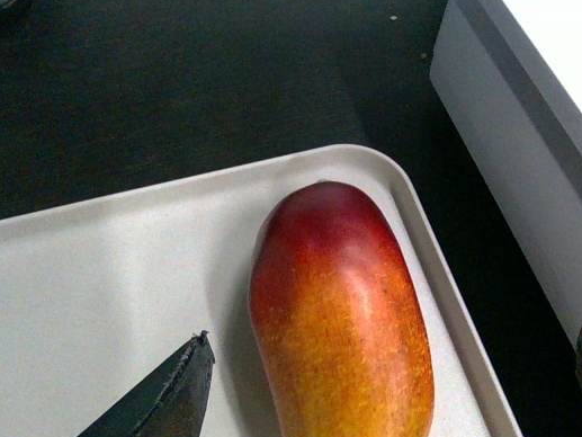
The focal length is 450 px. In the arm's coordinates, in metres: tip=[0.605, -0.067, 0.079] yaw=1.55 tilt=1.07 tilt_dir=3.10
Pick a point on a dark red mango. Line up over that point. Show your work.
Dark red mango: pixel (341, 341)
Going straight down, the gripper lands at: (378, 382)
Error right in the image ≈ -0.011 m
Error up in the image ≈ 0.012 m
Image right, in the arm's axes = (cos(yaw), sin(yaw)) = (cos(1.55), sin(1.55)) = (0.021, 1.000)
Image up, in the arm's axes = (-sin(yaw), cos(yaw)) = (-1.000, 0.021)
Move = error right * image right + error up * image up = -0.011 * (0.021, 1.000) + 0.012 * (-1.000, 0.021) = (-0.012, -0.011) m
Target = tip + move = (0.605, -0.067) + (-0.012, -0.011) = (0.593, -0.078) m
Length of the move = sqrt((-0.012)^2 + (-0.011)^2) = 0.016 m
Lined up to begin with (within 0.02 m)? 0.016 < 0.02, so yes
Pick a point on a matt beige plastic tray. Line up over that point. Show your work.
Matt beige plastic tray: pixel (83, 296)
Going straight down, the gripper lands at: (378, 382)
Error right in the image ≈ -0.126 m
Error up in the image ≈ 0.050 m
Image right, in the arm's axes = (cos(yaw), sin(yaw)) = (cos(1.55), sin(1.55)) = (0.021, 1.000)
Image up, in the arm's axes = (-sin(yaw), cos(yaw)) = (-1.000, 0.021)
Move = error right * image right + error up * image up = -0.126 * (0.021, 1.000) + 0.050 * (-1.000, 0.021) = (-0.053, -0.125) m
Target = tip + move = (0.605, -0.067) + (-0.053, -0.125) = (0.552, -0.192) m
Length of the move = sqrt((-0.053)^2 + (-0.125)^2) = 0.136 m
Lined up to begin with (within 0.02 m)? 0.136 >= 0.02, so no
